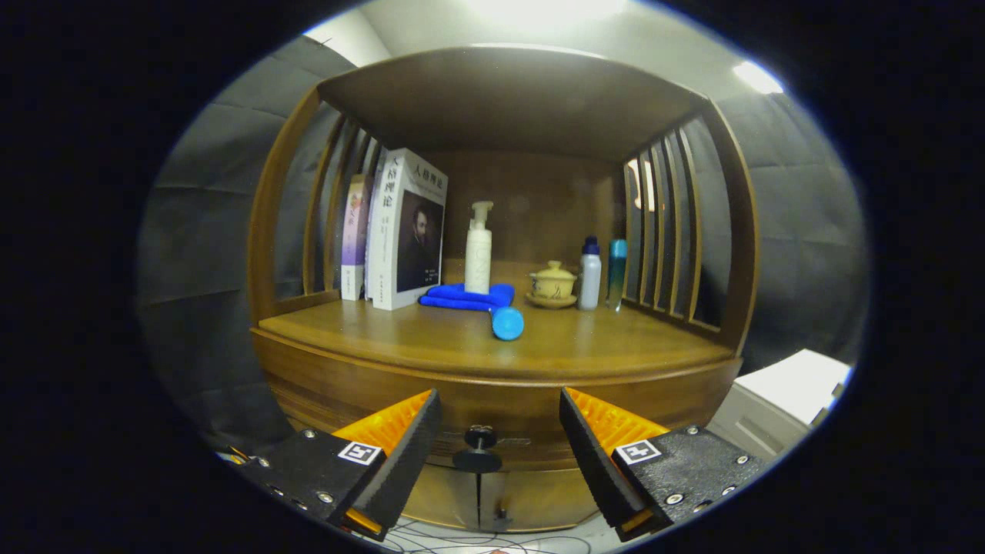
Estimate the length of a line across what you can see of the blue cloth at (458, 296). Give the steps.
Actual size: about 14.0 cm
Edges: (422, 296), (512, 297)
Size in pixels = sqrt((512 - 422)^2 + (297 - 296)^2) = 90 px
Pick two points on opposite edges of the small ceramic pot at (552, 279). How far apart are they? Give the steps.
Actual size: about 6.8 cm
Edges: (532, 279), (575, 279)
Size in pixels = 575 - 532 = 43 px
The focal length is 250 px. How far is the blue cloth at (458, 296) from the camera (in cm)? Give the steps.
Depth = focal length * actual size / size in pixels = 250 * 14.0 / 90 = 38.9 cm
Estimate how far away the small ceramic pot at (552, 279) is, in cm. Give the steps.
Depth = focal length * actual size / size in pixels = 250 * 6.8 / 43 = 39.5 cm
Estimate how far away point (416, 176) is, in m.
0.333
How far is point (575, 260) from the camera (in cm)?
51.3
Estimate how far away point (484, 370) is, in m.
0.175
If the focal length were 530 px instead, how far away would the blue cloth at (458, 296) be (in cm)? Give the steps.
Depth = focal length * actual size / size in pixels = 530 * 14.0 / 90 = 82.4 cm
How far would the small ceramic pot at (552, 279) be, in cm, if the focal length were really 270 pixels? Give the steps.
Depth = focal length * actual size / size in pixels = 270 * 6.8 / 43 = 42.7 cm
